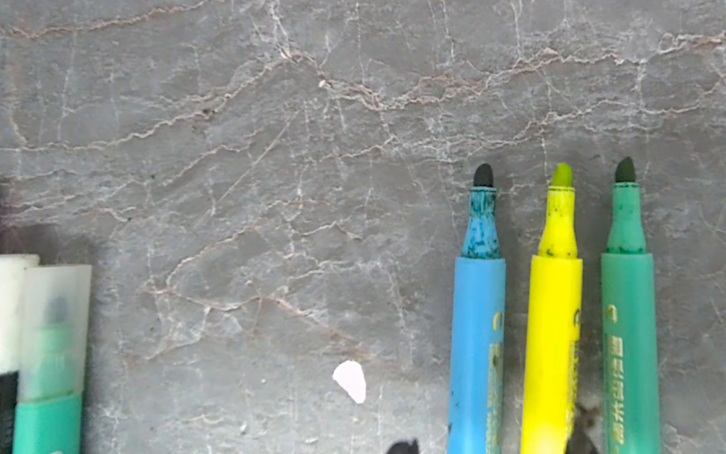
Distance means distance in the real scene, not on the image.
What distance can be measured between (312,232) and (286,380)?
0.04 metres

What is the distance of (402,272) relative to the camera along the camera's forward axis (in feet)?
0.55

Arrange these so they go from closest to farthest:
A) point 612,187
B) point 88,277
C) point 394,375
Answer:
point 612,187, point 394,375, point 88,277

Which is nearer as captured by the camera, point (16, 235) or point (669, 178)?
point (669, 178)

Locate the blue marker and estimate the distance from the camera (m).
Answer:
(476, 410), 0.149 m

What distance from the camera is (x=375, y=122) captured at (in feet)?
0.56

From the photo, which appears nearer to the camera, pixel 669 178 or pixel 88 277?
pixel 669 178

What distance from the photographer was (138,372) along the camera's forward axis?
190 millimetres

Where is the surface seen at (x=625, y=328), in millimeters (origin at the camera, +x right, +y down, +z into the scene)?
(73, 27, 140)

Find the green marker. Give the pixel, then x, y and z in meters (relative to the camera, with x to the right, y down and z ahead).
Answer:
[631, 338], at (0.075, 0.029, 0.140)

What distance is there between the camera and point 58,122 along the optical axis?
0.20 m

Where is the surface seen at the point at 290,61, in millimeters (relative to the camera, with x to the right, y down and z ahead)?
(-21, -50, 178)

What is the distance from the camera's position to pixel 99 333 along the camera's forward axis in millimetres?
193

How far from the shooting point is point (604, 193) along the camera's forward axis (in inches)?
6.05

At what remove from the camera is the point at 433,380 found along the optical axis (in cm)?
16.6

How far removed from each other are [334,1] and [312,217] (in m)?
0.07

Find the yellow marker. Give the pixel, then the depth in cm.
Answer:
(547,410), 14.5 cm

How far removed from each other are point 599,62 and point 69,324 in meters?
0.18

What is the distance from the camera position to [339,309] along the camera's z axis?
17.4cm

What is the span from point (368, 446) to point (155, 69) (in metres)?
0.13
